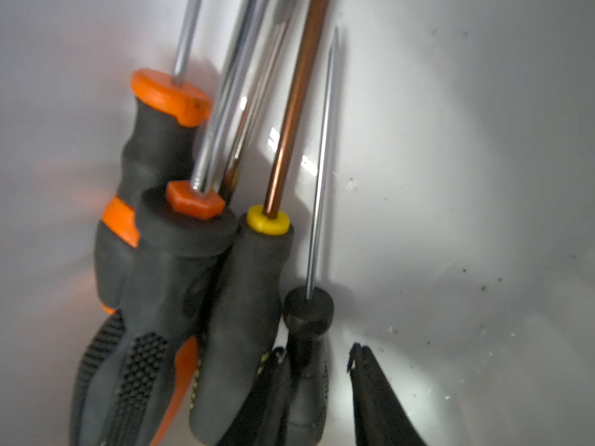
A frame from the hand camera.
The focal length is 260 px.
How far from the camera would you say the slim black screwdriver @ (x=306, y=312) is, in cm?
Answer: 9.3 centimeters
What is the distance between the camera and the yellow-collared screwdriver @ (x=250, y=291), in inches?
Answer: 3.4 inches
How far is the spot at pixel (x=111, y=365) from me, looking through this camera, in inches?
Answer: 3.1 inches
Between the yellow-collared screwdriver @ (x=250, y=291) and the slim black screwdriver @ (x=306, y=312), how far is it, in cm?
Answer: 2.1 centimeters
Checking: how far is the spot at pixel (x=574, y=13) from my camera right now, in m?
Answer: 0.058 meters
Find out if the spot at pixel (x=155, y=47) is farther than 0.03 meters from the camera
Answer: yes
